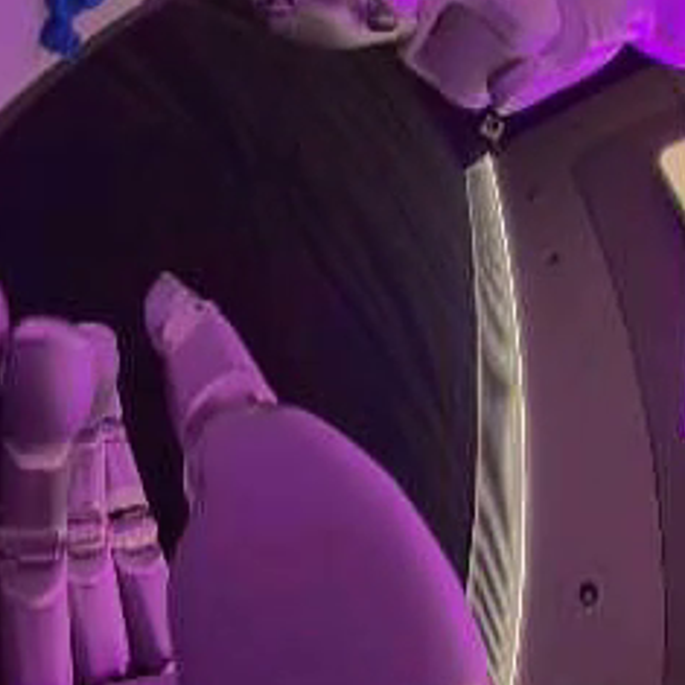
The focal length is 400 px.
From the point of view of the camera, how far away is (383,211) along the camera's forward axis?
149.3 centimetres

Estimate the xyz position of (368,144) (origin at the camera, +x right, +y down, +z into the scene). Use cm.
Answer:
(13.1, -62.9, 158.0)

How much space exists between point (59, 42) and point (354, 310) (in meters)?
0.978

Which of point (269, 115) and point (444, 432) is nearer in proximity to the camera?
point (269, 115)

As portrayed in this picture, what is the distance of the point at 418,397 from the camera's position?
1.327 m

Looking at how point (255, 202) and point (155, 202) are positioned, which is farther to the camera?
point (255, 202)

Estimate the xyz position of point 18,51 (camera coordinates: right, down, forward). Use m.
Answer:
(-0.168, -0.152, 0.161)

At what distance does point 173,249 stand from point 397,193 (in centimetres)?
118.3

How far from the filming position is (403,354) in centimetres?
131.7

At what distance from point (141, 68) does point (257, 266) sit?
43.9 cm

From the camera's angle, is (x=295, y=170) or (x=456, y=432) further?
(x=456, y=432)

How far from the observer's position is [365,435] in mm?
1027

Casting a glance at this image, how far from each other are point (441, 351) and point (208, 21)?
1.207 metres

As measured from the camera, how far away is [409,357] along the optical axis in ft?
4.431

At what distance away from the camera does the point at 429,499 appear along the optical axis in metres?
1.245

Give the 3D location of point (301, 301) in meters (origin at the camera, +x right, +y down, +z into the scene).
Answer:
(-0.095, -0.078, 0.953)

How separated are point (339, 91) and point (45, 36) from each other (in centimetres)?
151.0

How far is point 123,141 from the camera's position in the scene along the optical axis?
0.638 meters

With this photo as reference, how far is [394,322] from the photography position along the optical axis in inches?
52.18

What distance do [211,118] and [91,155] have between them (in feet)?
1.170

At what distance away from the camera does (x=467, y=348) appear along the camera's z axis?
1.872 m

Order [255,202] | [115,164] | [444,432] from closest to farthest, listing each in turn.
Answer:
1. [115,164]
2. [255,202]
3. [444,432]

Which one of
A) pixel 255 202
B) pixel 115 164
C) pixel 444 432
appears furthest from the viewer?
pixel 444 432
